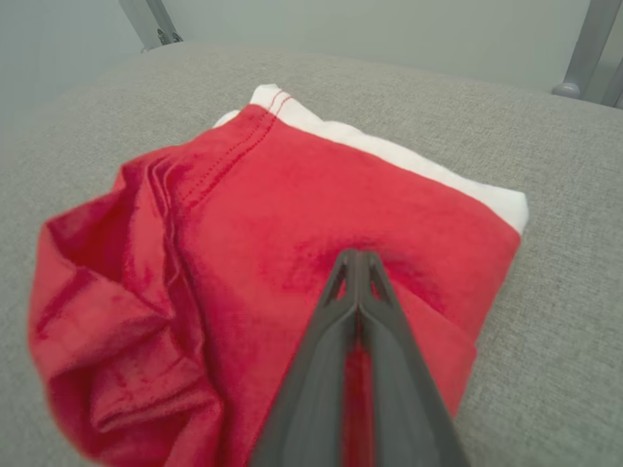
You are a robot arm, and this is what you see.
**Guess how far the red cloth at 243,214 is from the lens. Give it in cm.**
13.0 centimetres.

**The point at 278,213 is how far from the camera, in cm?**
12.7 centimetres.

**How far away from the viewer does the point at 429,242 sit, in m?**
0.104 metres.

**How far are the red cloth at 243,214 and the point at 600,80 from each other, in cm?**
55.1 centimetres.

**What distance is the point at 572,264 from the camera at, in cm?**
12.6 centimetres.

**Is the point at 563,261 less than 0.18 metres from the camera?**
Yes.

